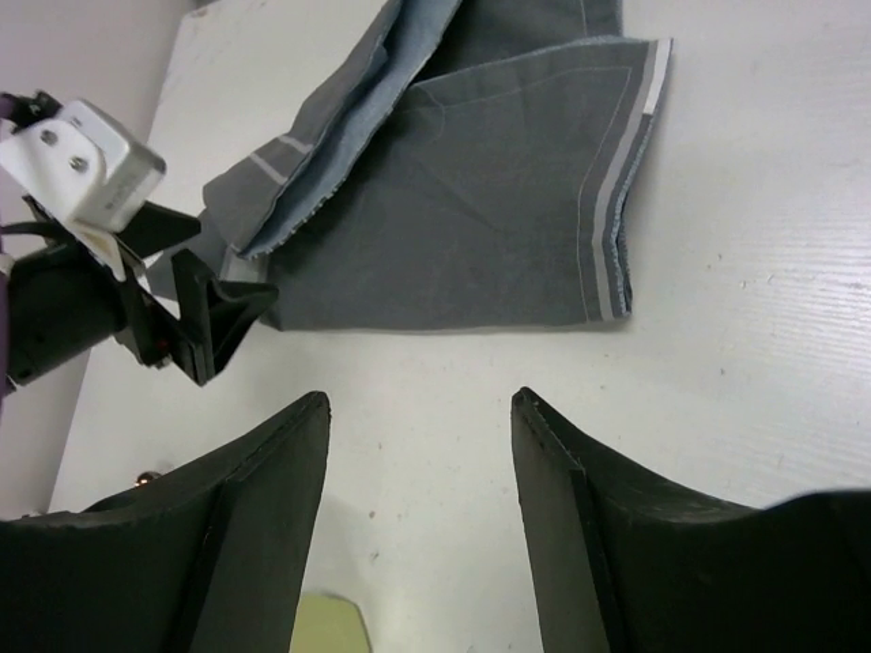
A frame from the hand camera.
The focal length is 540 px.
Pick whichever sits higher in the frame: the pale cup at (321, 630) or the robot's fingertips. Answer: the robot's fingertips
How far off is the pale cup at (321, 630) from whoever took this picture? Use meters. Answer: approximately 0.325 m
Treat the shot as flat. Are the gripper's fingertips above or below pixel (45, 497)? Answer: above
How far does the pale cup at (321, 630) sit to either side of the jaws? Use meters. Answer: left: 0.066 m
